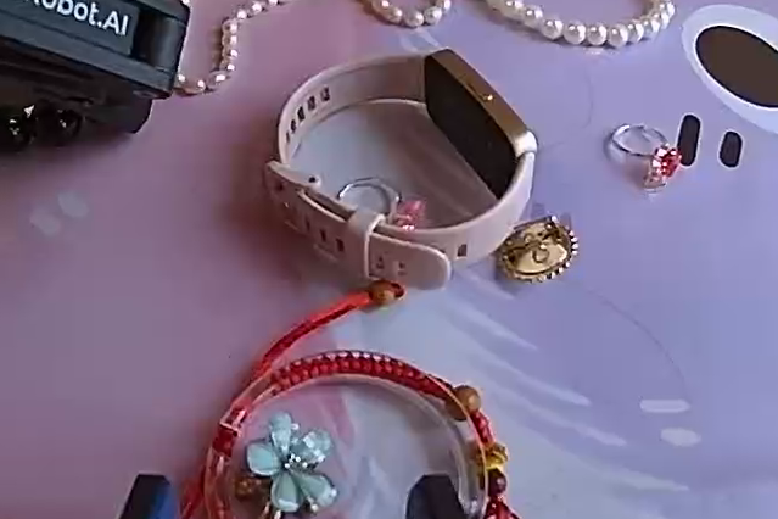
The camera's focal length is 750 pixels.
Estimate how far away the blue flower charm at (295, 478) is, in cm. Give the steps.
Actual size ≈ 2.3 cm
Edges: (278, 412), (306, 517)
Size in the image = √((306 − 278)² + (517 − 412)²) = 109 px
Depth = focal length × actual size ÷ size in the image = 750 × 2.3 ÷ 109 = 15.8 cm
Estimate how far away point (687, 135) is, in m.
0.195
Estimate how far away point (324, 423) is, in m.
0.160
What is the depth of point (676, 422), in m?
0.153
